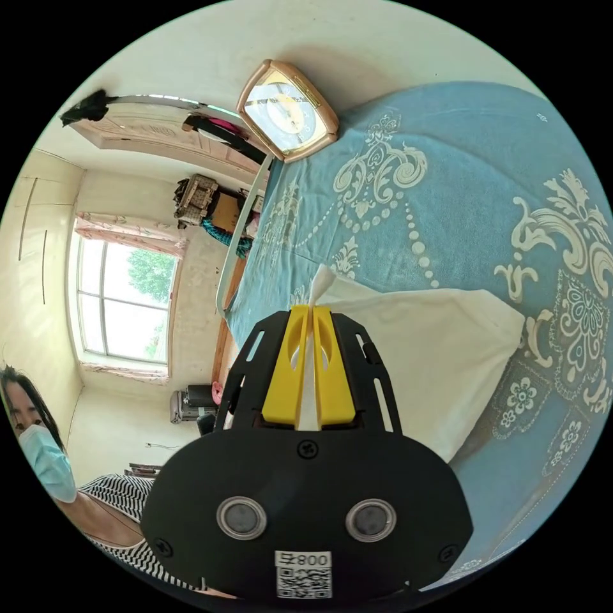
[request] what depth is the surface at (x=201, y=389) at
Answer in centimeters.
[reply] 397.3 cm
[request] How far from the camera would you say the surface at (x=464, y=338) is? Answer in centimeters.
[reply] 19.0 cm
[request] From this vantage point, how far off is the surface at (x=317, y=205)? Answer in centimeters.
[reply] 54.6 cm
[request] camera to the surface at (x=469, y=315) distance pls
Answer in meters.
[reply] 0.189 m
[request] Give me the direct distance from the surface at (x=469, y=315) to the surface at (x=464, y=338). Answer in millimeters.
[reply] 32 mm
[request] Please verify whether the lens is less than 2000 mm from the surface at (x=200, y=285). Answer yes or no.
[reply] No
